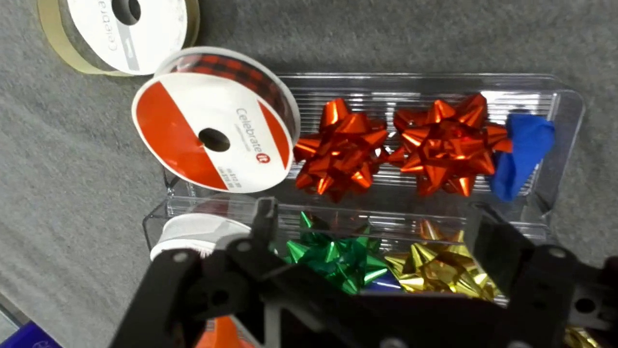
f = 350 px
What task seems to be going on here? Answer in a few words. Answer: Sorting gift-wrapping supplies
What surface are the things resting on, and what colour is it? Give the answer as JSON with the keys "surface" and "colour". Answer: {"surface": "carpet or felt-like fabric", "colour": "grey"}
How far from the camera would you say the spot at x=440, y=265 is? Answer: ~20.3cm
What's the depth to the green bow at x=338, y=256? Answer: ~21.4cm
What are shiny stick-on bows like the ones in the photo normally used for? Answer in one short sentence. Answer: They are normally used to decorate wrapped gifts.
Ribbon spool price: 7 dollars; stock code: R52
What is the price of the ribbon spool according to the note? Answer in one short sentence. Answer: The ribbon spool costs 7 dollars.
